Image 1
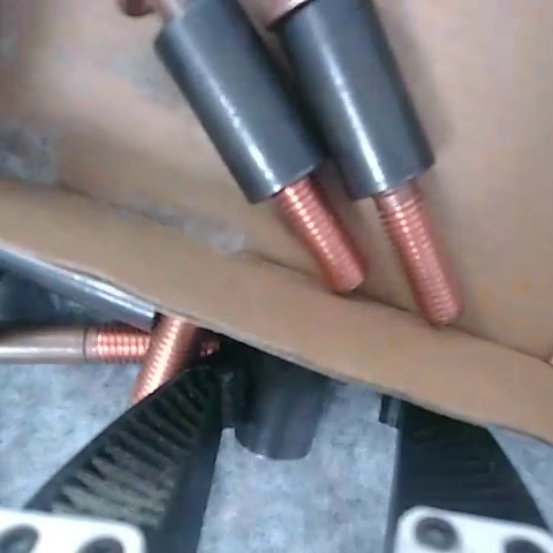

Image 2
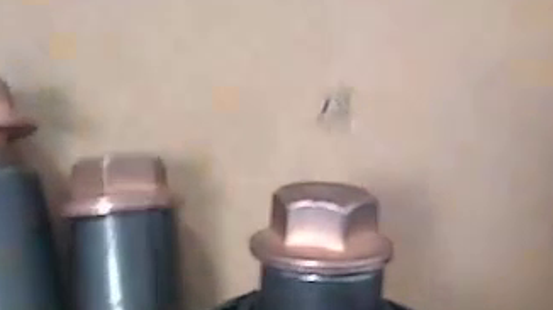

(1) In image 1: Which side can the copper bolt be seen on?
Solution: right
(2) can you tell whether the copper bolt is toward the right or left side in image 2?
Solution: left
